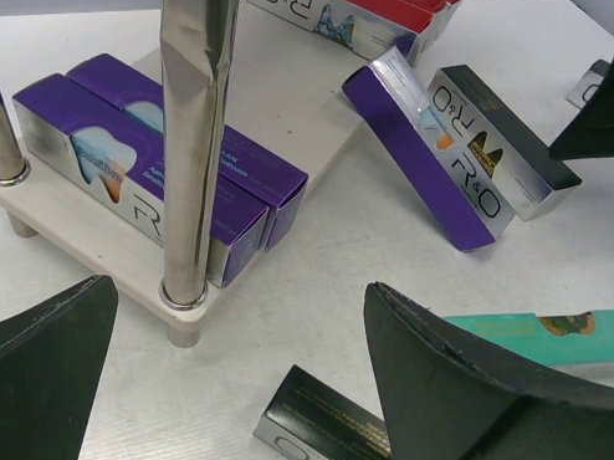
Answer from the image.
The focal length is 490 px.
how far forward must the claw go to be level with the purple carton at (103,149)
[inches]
6.0 in
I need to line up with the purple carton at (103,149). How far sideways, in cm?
9.2 cm left
